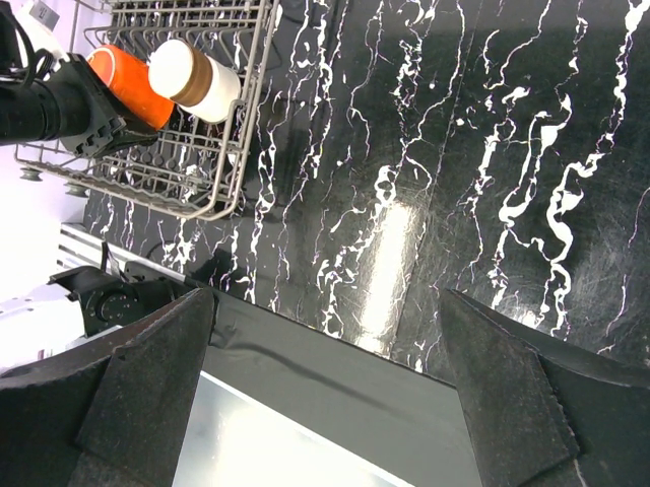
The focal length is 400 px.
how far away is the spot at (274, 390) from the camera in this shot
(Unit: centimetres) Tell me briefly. 50.4 cm or so.
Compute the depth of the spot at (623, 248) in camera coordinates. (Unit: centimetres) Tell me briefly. The depth is 33.0 cm.
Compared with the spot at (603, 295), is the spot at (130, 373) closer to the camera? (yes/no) yes
